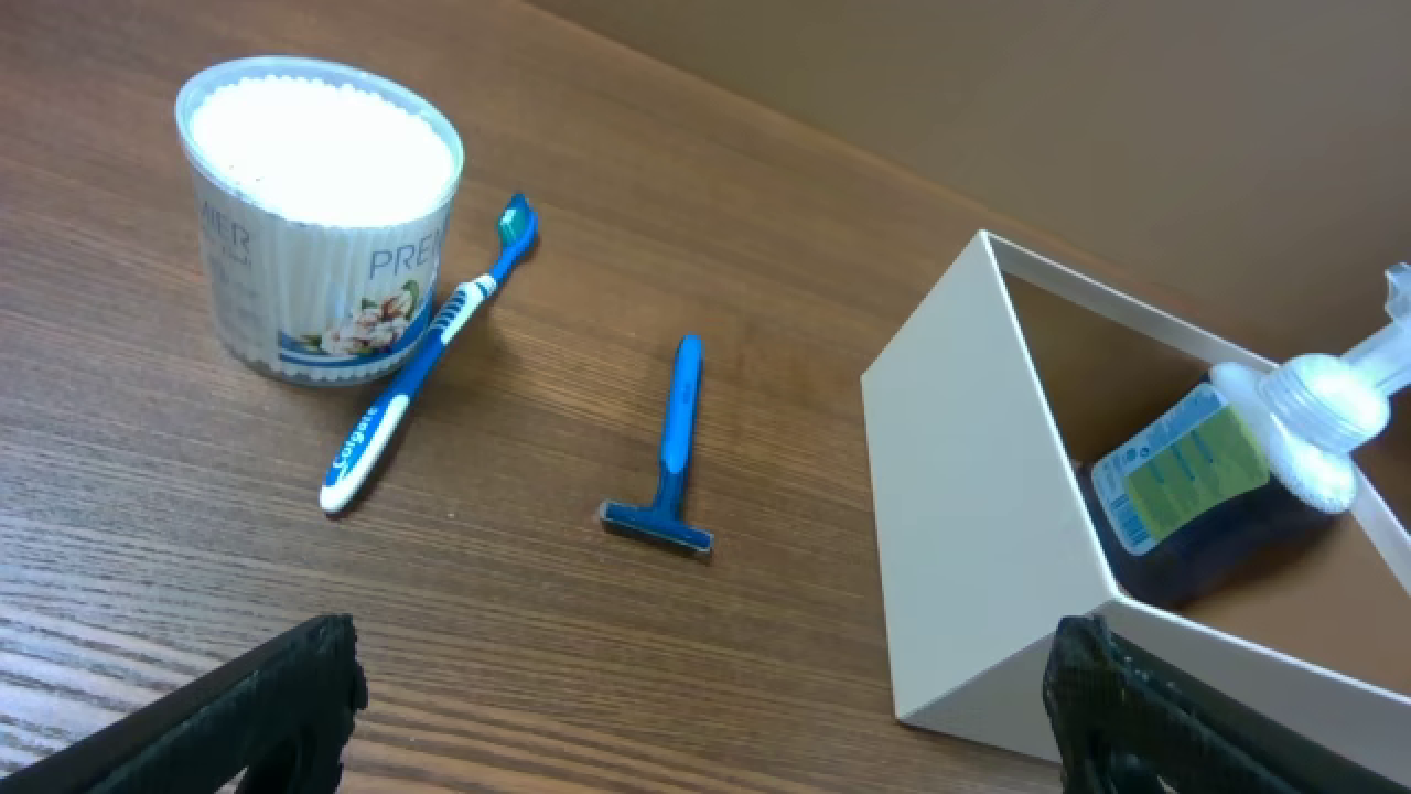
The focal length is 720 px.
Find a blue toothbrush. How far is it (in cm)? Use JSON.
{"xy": [369, 437], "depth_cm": 24.1}
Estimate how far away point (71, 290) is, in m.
0.242
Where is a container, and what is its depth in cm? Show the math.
Position in the image: (320, 285)
Endpoints: (305, 58), (365, 379)
Size in the image = sqrt((365 - 305)^2 + (379 - 58)^2) = 327 px
True size: about 10.9 cm
Distance from the camera = focal length * true size / size in the image = 720 * 10.9 / 327 = 24.0 cm
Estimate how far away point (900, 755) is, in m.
0.252
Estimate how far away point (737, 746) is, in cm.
23.1
